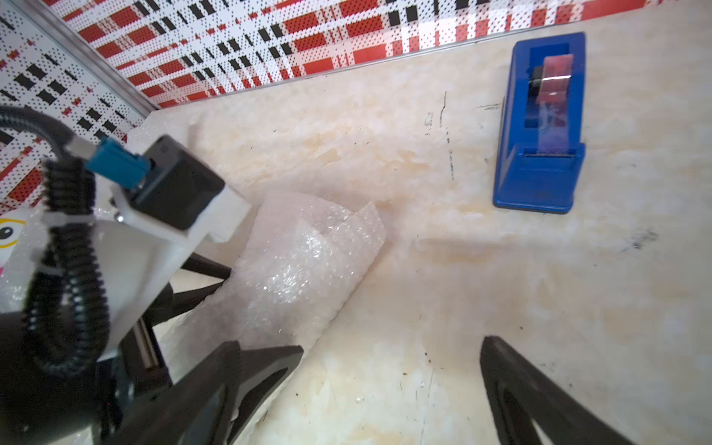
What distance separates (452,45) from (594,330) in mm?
432

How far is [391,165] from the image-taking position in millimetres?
317

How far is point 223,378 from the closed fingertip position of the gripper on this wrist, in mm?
48

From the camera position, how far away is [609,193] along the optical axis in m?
0.22

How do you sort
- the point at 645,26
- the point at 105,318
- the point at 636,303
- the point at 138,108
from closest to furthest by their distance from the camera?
the point at 105,318, the point at 636,303, the point at 645,26, the point at 138,108

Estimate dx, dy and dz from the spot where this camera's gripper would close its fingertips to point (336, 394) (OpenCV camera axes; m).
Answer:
(-0.019, 0.088, 0.116)

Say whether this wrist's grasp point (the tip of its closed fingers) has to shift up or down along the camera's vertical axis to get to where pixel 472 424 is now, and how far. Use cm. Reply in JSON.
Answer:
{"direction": "down", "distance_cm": 8.5}

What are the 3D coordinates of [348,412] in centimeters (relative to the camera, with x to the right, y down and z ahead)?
(-0.9, 14.7, 20.3)

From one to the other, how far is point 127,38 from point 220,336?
68.5 centimetres

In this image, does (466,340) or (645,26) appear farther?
(645,26)

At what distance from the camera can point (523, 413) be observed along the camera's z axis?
7.8cm

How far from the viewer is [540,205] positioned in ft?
0.72

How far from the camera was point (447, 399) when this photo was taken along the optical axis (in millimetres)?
187

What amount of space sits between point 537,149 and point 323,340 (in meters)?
0.24

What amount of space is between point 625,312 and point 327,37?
544 millimetres

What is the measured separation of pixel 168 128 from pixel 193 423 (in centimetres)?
69.6

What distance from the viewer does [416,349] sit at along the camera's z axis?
0.688 feet

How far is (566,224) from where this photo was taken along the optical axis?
0.22m

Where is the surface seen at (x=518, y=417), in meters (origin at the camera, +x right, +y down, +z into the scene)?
(0.052, 0.060, 0.081)

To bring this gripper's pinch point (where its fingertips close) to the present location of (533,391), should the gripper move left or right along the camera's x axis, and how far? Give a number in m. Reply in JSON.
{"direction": "right", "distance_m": 0.048}

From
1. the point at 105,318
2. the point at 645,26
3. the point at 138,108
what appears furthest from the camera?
the point at 138,108

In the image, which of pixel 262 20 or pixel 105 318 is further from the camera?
pixel 262 20

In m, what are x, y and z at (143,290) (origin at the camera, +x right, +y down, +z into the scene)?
(-0.103, 0.032, 0.119)

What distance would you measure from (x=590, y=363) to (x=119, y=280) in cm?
28.4

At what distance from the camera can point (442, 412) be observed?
7.26 inches

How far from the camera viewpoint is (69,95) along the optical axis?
569 mm

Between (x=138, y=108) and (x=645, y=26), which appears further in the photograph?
(x=138, y=108)
